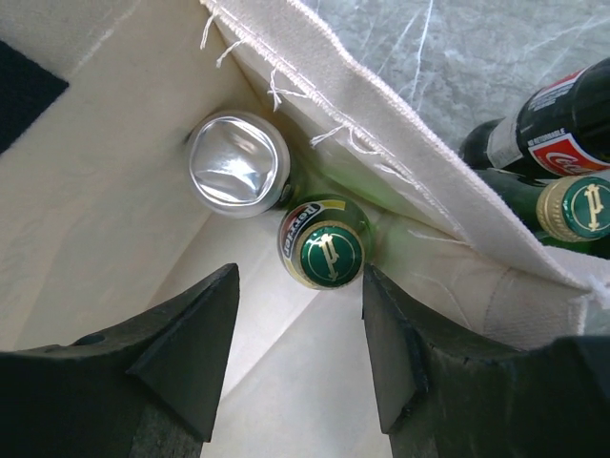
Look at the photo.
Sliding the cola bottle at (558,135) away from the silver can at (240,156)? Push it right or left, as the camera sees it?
Right
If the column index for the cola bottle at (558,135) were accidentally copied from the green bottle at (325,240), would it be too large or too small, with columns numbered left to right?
Too small
